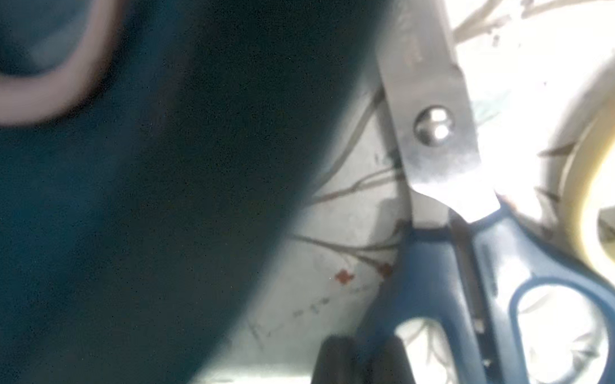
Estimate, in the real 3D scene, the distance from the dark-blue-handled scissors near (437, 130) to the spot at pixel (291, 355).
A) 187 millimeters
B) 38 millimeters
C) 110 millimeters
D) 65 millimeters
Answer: D
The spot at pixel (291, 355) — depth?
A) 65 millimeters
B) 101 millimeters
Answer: B
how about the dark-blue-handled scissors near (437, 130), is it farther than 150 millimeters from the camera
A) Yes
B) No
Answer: B
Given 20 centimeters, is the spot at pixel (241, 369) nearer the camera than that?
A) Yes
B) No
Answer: A
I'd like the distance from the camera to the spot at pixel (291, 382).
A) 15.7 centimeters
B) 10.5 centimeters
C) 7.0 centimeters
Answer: B
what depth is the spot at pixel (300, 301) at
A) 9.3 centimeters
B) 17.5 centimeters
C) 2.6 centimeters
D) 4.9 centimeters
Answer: A
